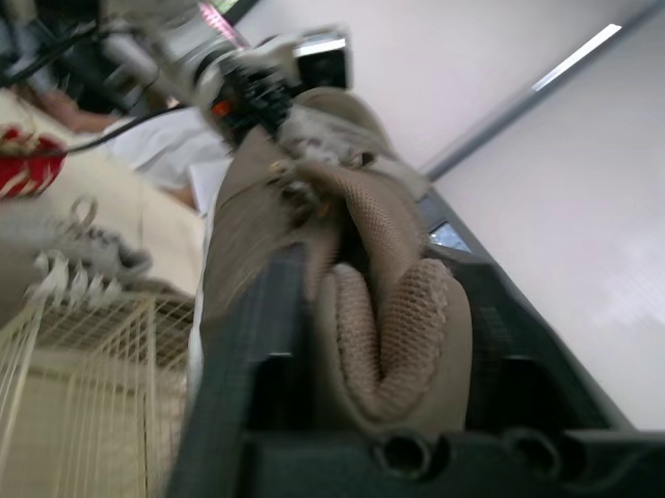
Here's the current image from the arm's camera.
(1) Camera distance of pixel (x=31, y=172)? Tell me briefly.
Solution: Roughly 17.0 inches.
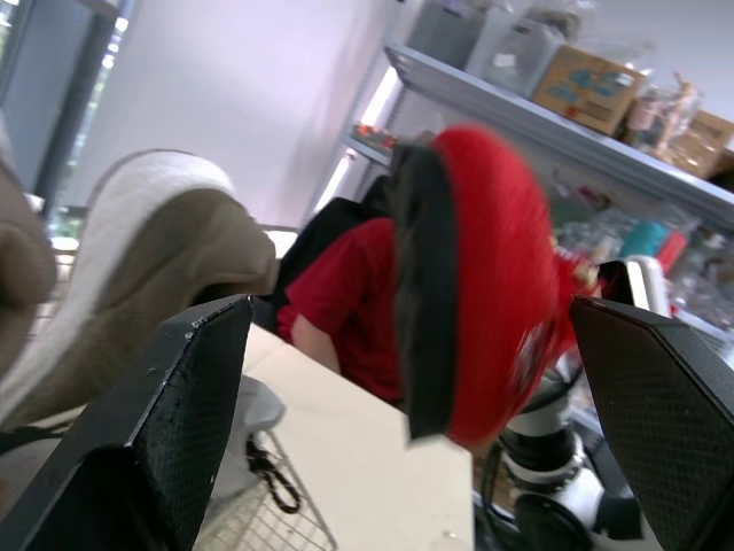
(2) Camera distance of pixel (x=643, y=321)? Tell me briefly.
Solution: Roughly 3.1 inches.
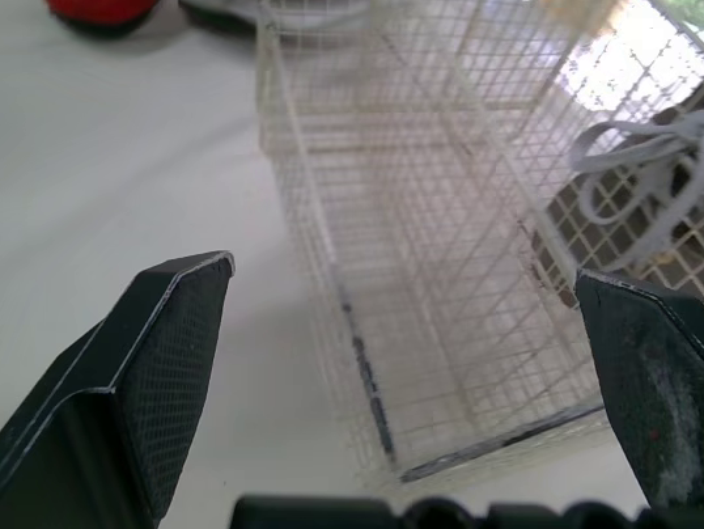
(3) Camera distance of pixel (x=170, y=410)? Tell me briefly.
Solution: Roughly 2.9 inches.
